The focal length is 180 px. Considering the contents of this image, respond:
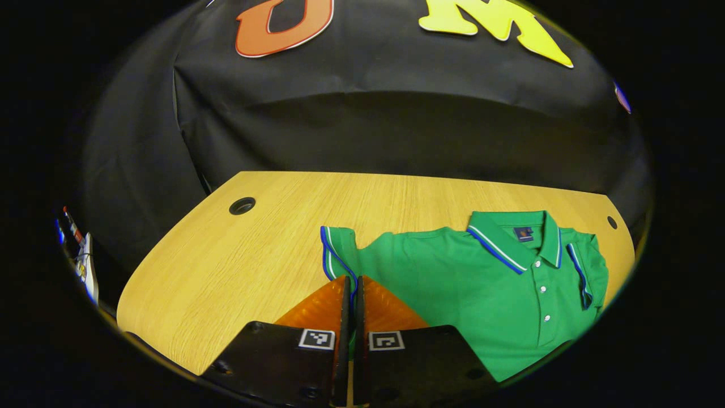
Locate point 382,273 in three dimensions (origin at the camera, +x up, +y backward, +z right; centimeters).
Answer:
(-8.6, -19.2, 2.4)

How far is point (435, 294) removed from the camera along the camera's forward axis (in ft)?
0.53

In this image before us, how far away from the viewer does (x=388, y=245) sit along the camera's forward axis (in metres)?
0.23

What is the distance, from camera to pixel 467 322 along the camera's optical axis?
0.12 meters

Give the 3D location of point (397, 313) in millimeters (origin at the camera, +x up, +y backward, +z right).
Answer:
(-71, -89, 21)

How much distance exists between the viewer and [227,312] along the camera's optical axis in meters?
0.15

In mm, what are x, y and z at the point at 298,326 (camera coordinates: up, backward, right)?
(-70, -70, -32)

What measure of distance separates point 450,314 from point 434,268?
0.07 meters

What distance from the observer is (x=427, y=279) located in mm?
181

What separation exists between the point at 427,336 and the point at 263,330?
7.4 centimetres

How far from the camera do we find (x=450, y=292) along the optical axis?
0.529ft

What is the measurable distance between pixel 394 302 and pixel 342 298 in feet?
0.12

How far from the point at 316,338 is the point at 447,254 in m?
0.20

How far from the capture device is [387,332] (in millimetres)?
63

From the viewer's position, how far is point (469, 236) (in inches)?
8.80

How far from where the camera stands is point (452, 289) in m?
0.16

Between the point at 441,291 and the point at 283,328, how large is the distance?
166 mm
